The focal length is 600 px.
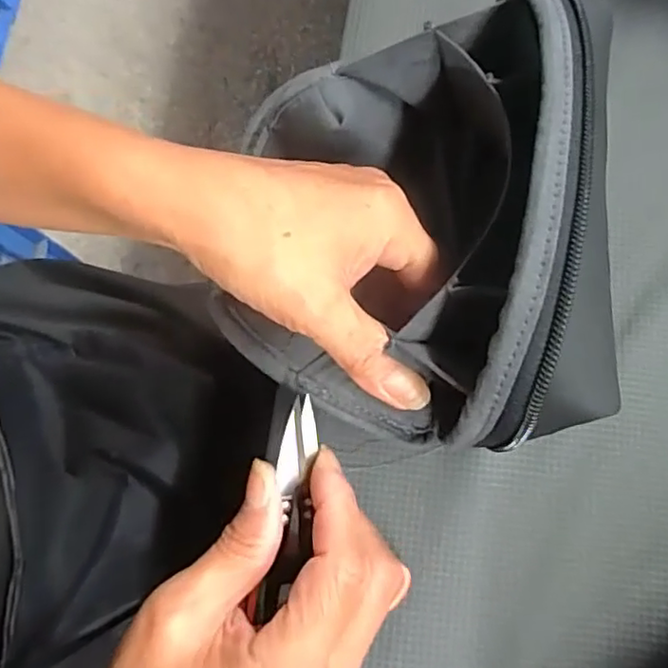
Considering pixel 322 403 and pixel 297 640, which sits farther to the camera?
pixel 322 403

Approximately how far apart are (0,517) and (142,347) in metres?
0.122

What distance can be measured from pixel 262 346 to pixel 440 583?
0.137m

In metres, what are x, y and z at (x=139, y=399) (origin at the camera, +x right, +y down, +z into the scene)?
(-0.126, 0.040, 0.412)

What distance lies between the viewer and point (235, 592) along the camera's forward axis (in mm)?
204

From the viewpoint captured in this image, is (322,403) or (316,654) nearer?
(316,654)

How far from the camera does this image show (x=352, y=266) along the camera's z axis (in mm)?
201

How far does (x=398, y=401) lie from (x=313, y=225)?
0.069 meters

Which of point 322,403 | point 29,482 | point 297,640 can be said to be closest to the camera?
point 297,640

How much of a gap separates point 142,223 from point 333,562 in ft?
0.396

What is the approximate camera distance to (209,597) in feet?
0.655

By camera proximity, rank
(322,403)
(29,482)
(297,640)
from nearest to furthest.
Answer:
(297,640), (322,403), (29,482)

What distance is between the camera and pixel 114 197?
19.2 centimetres

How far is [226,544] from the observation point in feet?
0.685

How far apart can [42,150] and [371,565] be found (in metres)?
0.171

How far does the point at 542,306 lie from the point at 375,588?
0.102m

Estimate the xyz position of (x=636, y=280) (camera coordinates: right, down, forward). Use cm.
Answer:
(15.2, -2.8, 29.0)

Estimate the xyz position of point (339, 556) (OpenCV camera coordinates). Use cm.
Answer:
(0.3, 6.5, 18.9)

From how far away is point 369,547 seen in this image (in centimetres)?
20.0

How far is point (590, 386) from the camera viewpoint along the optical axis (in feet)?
0.567

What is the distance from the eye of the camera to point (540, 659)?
0.874 feet

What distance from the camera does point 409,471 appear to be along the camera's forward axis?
0.284 m
